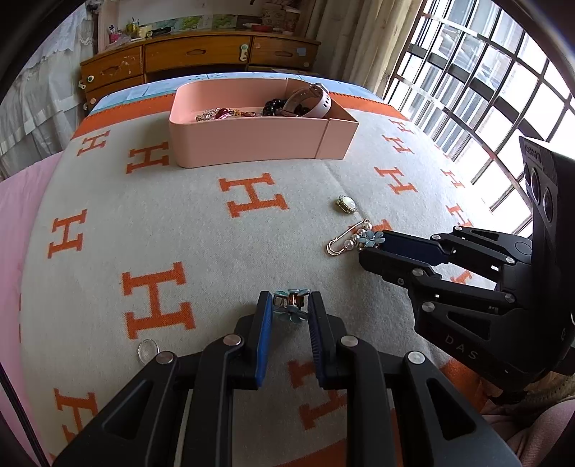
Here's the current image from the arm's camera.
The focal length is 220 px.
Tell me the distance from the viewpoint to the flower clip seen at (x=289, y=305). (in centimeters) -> 11.9
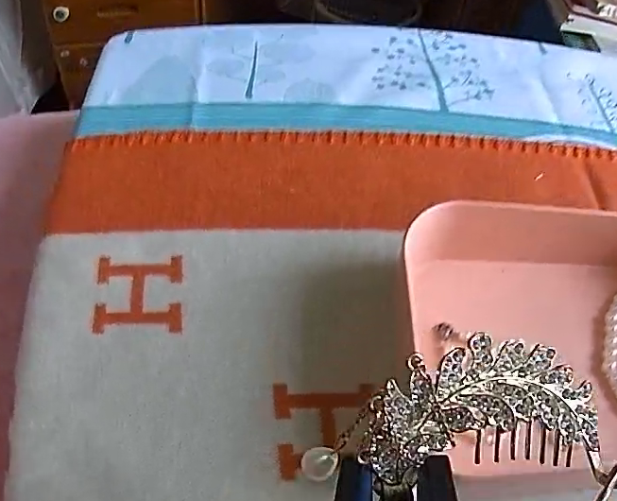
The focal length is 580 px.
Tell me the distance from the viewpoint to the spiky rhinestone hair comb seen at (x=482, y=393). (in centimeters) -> 12.6
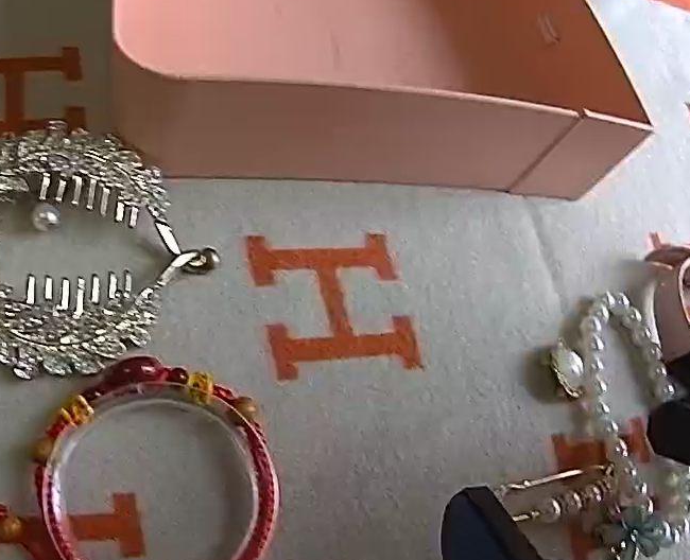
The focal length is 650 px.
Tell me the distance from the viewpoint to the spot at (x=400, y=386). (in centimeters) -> 19.0
